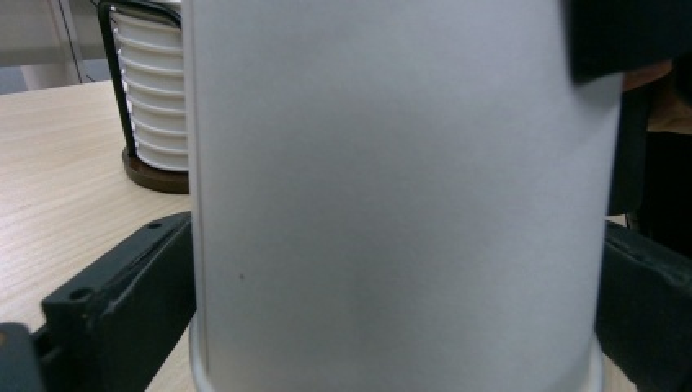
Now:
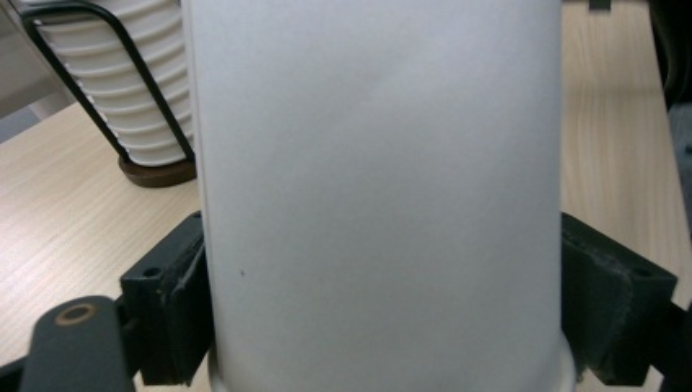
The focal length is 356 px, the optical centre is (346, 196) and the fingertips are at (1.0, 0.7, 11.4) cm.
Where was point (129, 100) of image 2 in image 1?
[166, 102]
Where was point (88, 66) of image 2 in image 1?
[142, 60]
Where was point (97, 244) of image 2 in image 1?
[72, 227]
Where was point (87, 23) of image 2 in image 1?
[161, 26]
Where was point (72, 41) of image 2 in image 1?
[138, 35]
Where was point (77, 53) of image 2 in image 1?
[137, 45]
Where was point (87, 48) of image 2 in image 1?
[149, 45]
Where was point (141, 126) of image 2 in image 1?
[165, 128]
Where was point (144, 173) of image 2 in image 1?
[146, 172]
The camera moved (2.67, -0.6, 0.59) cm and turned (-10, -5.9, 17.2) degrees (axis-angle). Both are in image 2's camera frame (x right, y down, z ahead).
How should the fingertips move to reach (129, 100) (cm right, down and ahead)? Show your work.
Match in image 1: (166, 102)
Lens distortion: small
With the camera's turn undone = (166, 102) rotated by (10, 5.9, -17.2) degrees = (174, 93)
Disparity in x = 174 − 129 = 45 px
Pixels from centre = 174 − 346 = -172 px
Depth = (focal length × move right − pixels from centre × move ahead) / disparity = (356 × 2.67 − (-172) × 0.59) / 45 = (950.52 − (-101.48)) / 45 = 1052 / 45 = 23.4 cm
Right of the camera = (x − centre x) × depth / focal length = (129 − 346) × 23.4 / 356 = -14.3 cm
Down from the camera = (y − centre y) × depth / focal length = (100 − 196) × 23.4 / 356 = -6.3 cm
Offset = (right, down, depth) − fingertips = (-14.3, -6.3, 23.4) − (1.0, 0.7, 11.4) = (-15.3, -7.0, 12.0) cm
Between the fingers? no
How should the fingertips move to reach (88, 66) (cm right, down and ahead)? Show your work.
Match in image 1: (142, 60)
Lens distortion: small
With the camera's turn undone = (142, 60) rotated by (10, 5.9, -17.2) degrees = (136, 59)
Disparity in x = 136 − 88 = 48 px
Pixels from centre = 136 − 346 = -210 px
Depth = (focal length × move right − pixels from centre × move ahead) / disparity = (356 × 2.67 − (-210) × 0.59) / 48 = (950.52 − (-123.9)) / 48 = 1074.42 / 48 = 22.4 cm
Right of the camera ≈ -16.4 cm
Down from the camera ≈ -8.3 cm
Offset = (right, down, depth) − fingertips = (-16.4, -8.3, 22.4) − (1.0, 0.7, 11.4) = (-17.4, -9.0, 11.0) cm
Between the fingers? no
